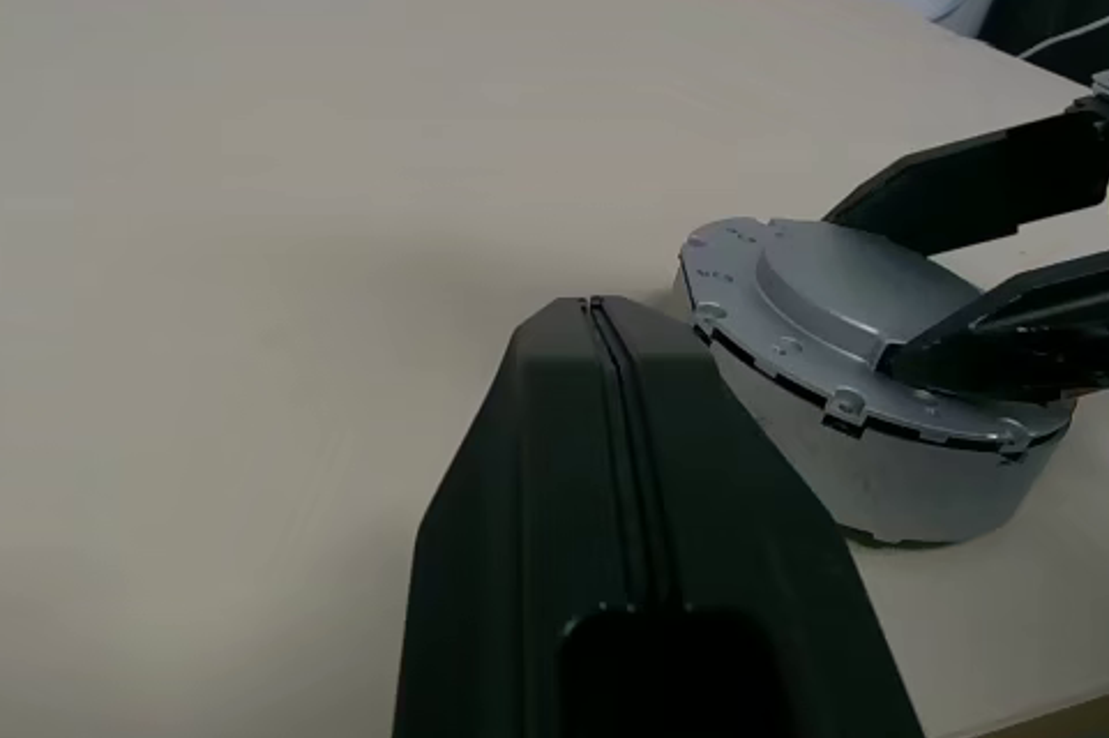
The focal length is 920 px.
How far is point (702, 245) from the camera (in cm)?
21.8
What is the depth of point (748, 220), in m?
0.230
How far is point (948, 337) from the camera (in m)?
0.175
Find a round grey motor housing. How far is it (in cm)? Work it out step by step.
Pixel: (801, 303)
Edges: (754, 219), (1002, 522)
Size in the image = √((1002 − 754)² + (522 − 219)²) = 392 px
True size ≈ 8.7 cm
Depth = focal length × true size ÷ size in the image = 920 × 8.7 ÷ 392 = 20.4 cm
